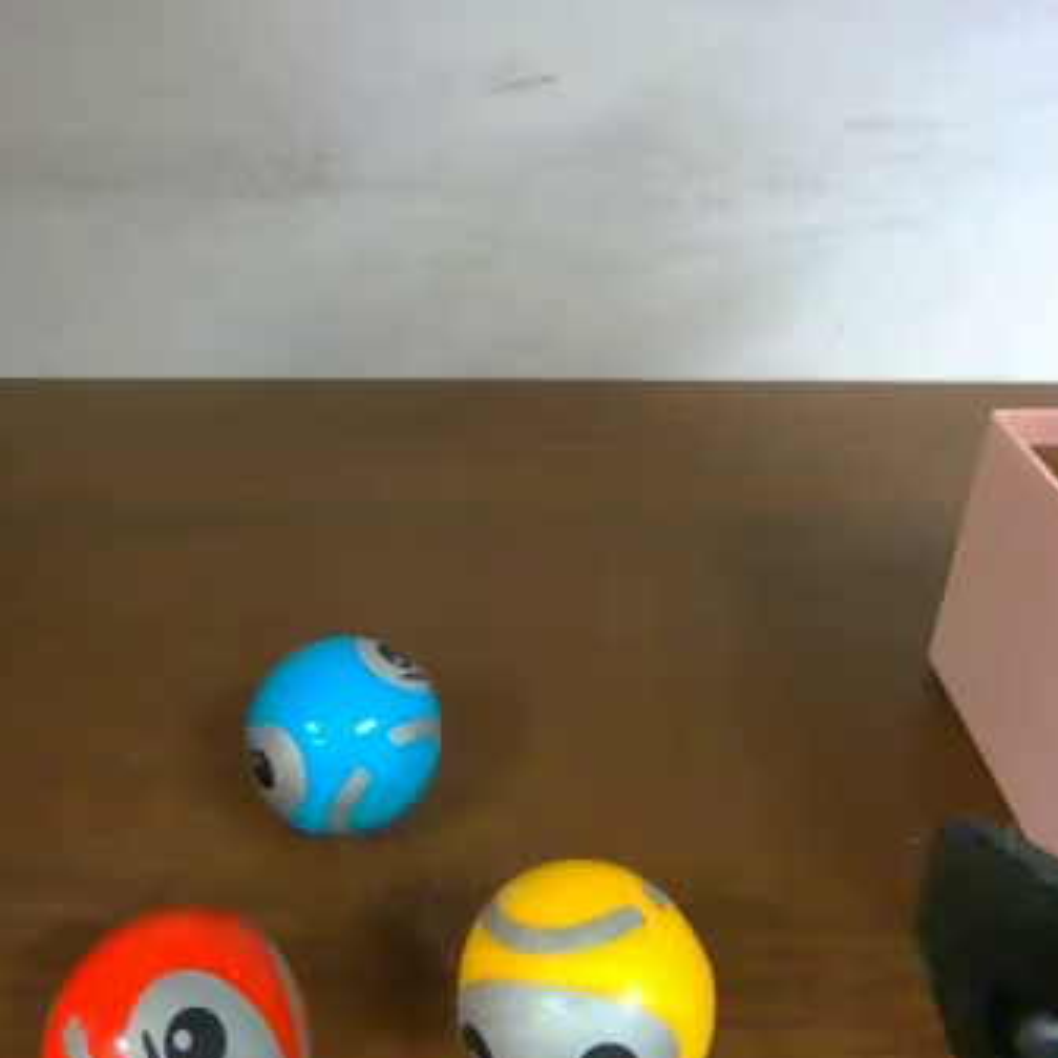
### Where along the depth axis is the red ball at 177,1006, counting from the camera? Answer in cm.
20.8cm.

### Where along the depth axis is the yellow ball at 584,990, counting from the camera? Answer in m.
The depth is 0.213m.

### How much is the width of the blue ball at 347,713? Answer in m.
That'd be about 0.056m.

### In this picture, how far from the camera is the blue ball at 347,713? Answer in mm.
It's 294mm away.

